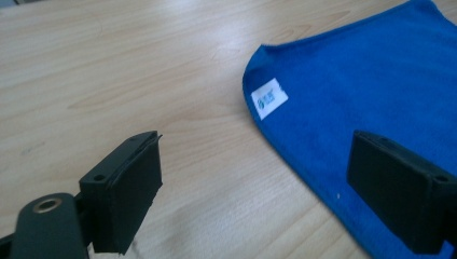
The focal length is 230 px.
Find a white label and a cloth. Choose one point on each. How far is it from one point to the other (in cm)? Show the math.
White label: at (268, 98), depth ≈ 19.2 cm
Cloth: at (377, 92), depth ≈ 20.6 cm
Gap in the image plane ≈ 9.9 cm
Depth gap = 20.6 - 19.2 = 1.4 cm
Straight-line distance = √(gap in the image plane² + depth gap²) = √(9.9² + 1.4²) = 10.0 cm
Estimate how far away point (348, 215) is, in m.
0.14
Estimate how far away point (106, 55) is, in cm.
21.7
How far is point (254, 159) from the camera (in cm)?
16.2
